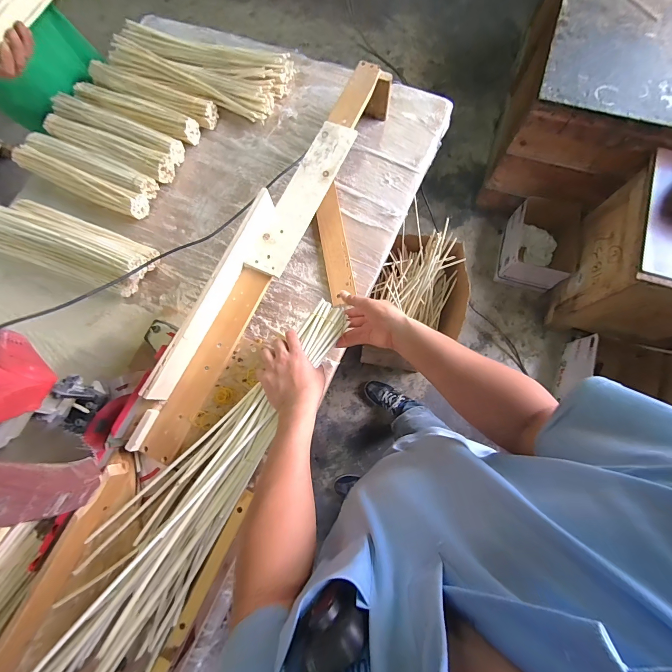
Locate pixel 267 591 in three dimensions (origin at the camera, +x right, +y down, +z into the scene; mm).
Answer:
(-71, 263, 322)

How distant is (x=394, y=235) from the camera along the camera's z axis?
78.0cm

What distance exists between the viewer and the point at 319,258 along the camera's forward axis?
2.490 ft

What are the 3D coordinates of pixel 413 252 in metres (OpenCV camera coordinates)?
(0.274, -0.295, 1.109)

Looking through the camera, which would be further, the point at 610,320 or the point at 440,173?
the point at 440,173

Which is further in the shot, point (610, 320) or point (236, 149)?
point (610, 320)

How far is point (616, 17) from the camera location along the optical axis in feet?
3.77

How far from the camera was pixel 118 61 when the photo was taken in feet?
2.86

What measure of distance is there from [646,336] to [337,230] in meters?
1.25

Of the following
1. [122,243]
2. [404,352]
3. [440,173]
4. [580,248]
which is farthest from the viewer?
[440,173]

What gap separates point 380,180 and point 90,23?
1910 millimetres

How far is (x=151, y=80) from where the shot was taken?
33.28 inches

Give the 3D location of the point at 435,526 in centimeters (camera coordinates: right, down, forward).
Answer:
(8.8, 16.8, 27.7)

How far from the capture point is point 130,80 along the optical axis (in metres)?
0.85

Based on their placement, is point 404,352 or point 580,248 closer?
point 404,352

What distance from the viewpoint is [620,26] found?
113.9 centimetres

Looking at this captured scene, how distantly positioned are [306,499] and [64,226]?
82.3cm

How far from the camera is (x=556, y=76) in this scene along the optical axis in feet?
3.50

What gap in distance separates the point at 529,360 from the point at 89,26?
267.0 centimetres

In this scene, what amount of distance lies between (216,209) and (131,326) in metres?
0.36

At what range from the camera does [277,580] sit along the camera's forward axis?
13.02 inches

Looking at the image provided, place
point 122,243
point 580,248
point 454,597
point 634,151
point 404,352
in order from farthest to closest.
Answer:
point 580,248 > point 634,151 > point 122,243 > point 404,352 > point 454,597

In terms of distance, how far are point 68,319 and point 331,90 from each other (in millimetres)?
899
